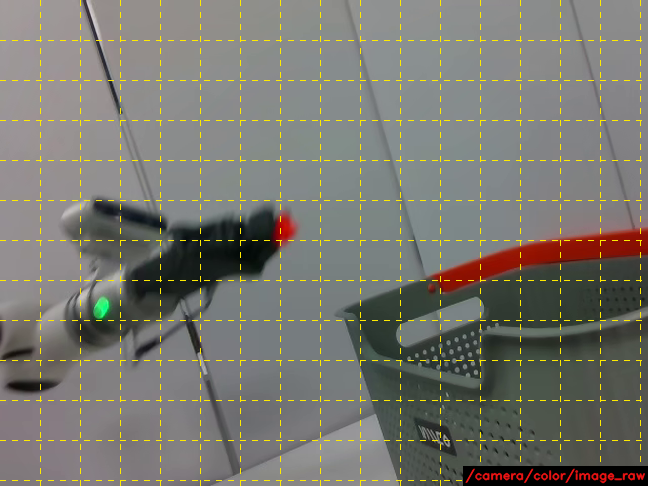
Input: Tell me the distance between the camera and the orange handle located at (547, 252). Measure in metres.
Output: 0.671m
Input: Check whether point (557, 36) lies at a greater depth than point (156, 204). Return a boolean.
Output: False
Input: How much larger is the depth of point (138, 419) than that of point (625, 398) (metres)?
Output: 0.526m
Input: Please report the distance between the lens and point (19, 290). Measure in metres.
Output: 0.801m
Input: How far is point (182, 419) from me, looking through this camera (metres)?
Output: 0.855m
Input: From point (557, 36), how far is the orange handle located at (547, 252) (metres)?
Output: 0.222m
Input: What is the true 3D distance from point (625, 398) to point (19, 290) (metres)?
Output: 0.737m
